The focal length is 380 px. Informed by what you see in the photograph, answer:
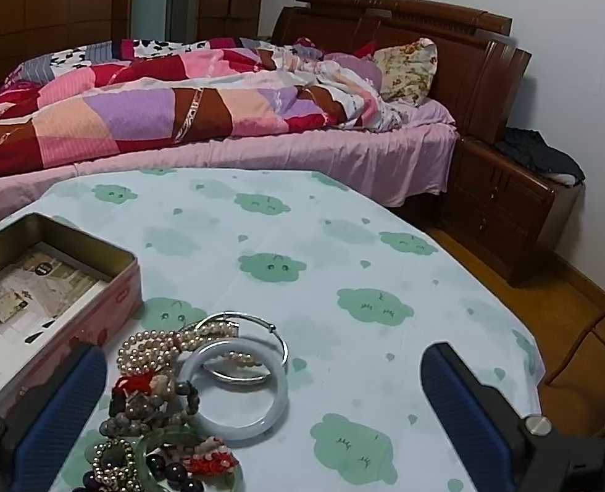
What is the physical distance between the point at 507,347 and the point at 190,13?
3.544 metres

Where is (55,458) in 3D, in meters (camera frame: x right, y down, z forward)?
(-0.055, 0.050, 0.063)

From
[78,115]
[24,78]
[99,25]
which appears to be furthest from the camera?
[99,25]

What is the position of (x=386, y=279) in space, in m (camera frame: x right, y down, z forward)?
(0.085, 0.034, 0.376)

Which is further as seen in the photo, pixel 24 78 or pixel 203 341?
pixel 24 78

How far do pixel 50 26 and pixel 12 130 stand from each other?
2454mm

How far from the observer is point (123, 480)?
6.44 inches

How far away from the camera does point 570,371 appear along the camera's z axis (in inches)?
42.12

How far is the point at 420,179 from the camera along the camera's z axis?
1.509 m

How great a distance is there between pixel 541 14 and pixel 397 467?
6.433ft

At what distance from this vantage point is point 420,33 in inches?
67.44

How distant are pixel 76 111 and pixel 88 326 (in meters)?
0.849

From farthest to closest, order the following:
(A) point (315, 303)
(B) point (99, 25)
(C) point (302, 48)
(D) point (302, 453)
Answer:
(B) point (99, 25)
(C) point (302, 48)
(A) point (315, 303)
(D) point (302, 453)

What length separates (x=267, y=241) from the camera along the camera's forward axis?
1.327 feet

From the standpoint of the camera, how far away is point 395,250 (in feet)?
1.365

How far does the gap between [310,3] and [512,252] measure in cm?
227.3

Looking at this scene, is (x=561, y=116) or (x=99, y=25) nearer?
(x=561, y=116)

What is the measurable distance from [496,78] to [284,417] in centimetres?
173.2

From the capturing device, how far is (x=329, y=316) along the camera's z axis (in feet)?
1.068

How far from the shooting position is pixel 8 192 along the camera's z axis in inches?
27.41

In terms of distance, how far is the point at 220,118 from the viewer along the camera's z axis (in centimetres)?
104.4

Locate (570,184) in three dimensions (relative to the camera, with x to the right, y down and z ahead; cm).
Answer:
(112.2, -24.3, 126.4)

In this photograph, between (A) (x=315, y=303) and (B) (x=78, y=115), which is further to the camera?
(B) (x=78, y=115)
